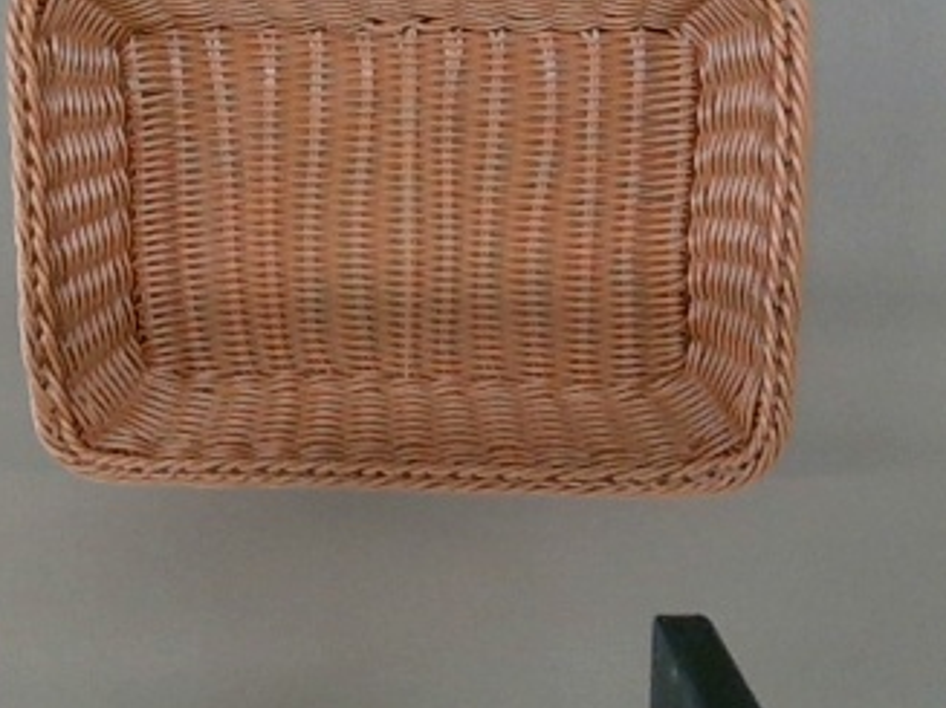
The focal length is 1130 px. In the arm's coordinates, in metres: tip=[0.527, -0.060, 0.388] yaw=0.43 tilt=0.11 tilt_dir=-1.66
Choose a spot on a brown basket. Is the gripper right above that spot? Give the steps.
Brown basket: pixel (420, 212)
Going straight down, the gripper lands at: (417, 197)
Offset right in the picture ≈ 0.001 m
Offset up in the picture ≈ -0.007 m
Picture right, in the arm's axes = (cos(yaw), sin(yaw)) = (cos(0.43), sin(0.43)) = (0.909, 0.417)
Picture up, in the arm's axes = (-sin(yaw), cos(yaw)) = (-0.417, 0.909)
Move = offset right × picture right + offset up × picture up = 0.001 × (0.909, 0.417) + (-0.007) × (-0.417, 0.909) = (0.004, -0.006) m
Goal = tip + move = (0.527, -0.060) + (0.004, -0.006) = (0.531, -0.066) m
Distance to move = √(0.004² + (-0.006)²) = 0.007 m
Lined up (within 0.02 m)? 0.007 < 0.02, so yes
